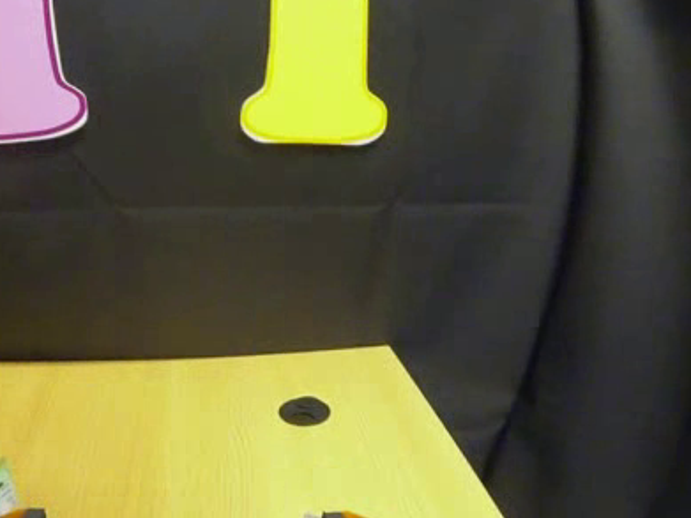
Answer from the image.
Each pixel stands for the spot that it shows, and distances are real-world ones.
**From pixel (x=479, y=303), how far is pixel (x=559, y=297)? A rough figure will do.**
13 centimeters

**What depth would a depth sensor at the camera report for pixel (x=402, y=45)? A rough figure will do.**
59 centimeters

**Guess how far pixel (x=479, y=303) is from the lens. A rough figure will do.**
76 centimeters

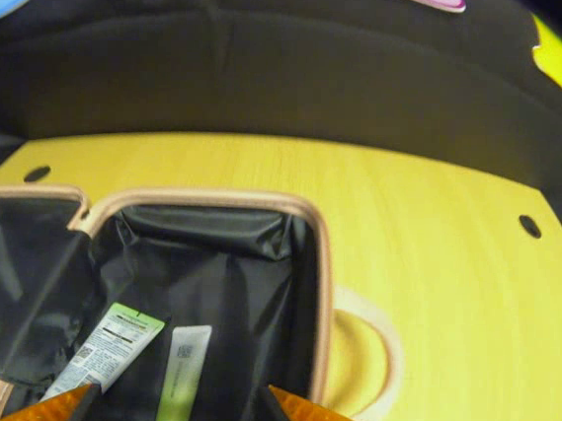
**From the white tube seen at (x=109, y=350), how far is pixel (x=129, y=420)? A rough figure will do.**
7 centimeters

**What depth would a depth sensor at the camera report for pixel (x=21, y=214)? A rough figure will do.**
28 centimeters

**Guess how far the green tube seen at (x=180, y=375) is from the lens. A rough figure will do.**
21 centimeters

